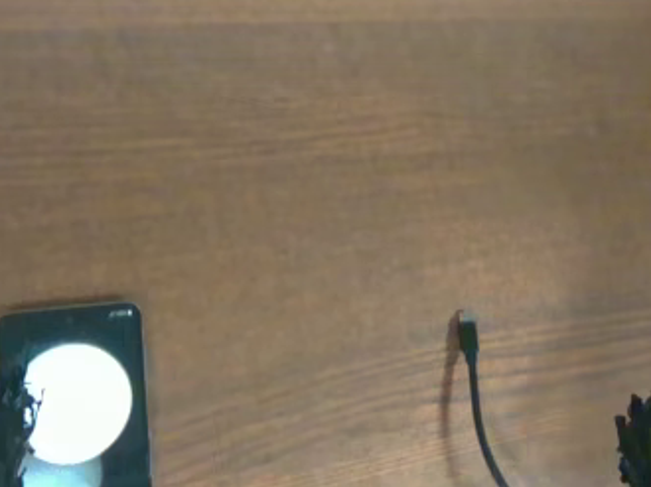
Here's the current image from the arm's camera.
Does the end effector need a leftward or rightward shift to align with the phone?
Left
From the fingertips, how far forward (along the gripper axis) is the phone? Roughly is fine.
Around 142 millimeters
Relative to the claw's center line in the wrist camera, how far up or down is the phone? Roughly is fine.
Down: 183 millimeters
